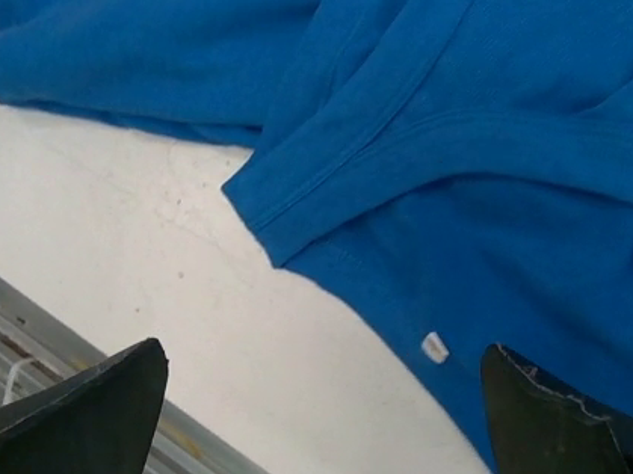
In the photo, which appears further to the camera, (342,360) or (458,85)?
(342,360)

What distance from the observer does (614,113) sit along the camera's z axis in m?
0.195

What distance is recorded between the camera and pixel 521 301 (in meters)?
0.223

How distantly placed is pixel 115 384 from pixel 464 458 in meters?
0.187

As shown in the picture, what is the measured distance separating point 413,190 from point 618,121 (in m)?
0.080

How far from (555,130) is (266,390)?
0.604ft

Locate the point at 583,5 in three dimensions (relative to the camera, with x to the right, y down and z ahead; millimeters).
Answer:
(92, -80, 206)

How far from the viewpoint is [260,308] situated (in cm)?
29.8

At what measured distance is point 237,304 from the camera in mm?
304

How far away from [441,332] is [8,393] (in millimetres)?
300

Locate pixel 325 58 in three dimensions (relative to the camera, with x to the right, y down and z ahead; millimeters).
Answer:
(4, -72, 247)

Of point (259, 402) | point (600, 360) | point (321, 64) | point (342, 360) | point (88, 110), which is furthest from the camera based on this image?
point (88, 110)

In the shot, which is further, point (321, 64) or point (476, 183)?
point (321, 64)

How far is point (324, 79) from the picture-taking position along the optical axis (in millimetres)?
248

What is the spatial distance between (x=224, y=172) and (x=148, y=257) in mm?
67

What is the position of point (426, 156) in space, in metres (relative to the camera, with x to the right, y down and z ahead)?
(0.043, -0.031, 0.231)

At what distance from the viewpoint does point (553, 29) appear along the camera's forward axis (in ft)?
0.677

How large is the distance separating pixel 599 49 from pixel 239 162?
16.9cm

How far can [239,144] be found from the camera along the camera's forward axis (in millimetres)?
286

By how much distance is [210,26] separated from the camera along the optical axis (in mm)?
272

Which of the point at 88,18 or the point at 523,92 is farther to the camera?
the point at 88,18

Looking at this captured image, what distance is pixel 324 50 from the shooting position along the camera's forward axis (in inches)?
9.72

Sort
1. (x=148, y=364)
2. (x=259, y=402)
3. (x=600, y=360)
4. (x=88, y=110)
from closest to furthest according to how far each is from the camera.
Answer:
(x=148, y=364) → (x=600, y=360) → (x=259, y=402) → (x=88, y=110)
